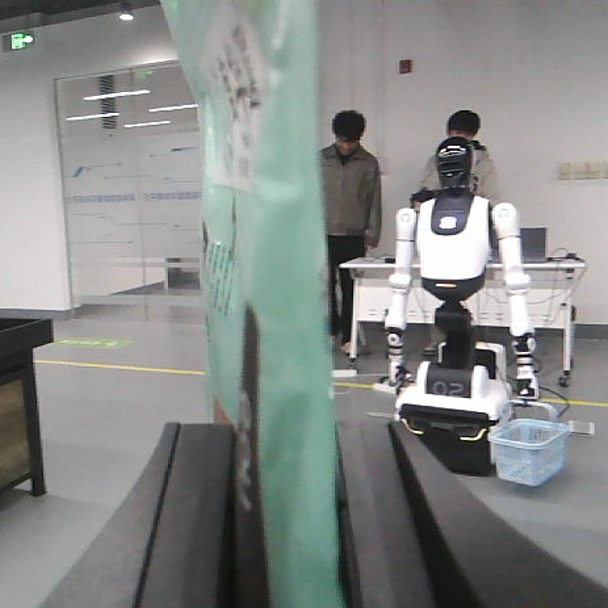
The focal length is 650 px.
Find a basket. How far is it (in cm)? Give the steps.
Position in the image: (528, 445)
Opposite edges: (497, 469), (564, 424)
Span in pixels = √((564 − 497)² + (469 − 424)²) = 81 px
True span ≈ 34.1 cm
Depth = focal length × true span / span in pixels = 650 × 34.1 / 81 = 273.6 cm
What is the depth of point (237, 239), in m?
0.090
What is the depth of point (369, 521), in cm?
8.4
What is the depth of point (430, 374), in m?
2.989
